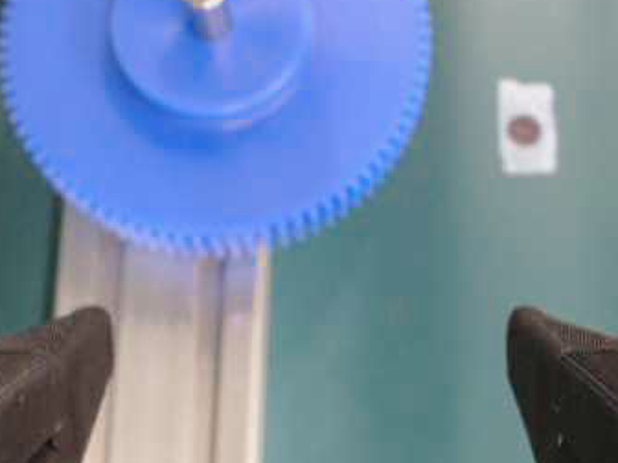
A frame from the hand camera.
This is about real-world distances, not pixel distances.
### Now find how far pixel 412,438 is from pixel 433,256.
56 mm.

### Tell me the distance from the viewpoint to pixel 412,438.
341 mm.

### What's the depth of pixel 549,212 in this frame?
361 mm.

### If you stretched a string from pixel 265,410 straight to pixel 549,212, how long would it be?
106 mm.

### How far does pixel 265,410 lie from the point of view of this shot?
345 mm.

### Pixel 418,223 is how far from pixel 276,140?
64 mm.

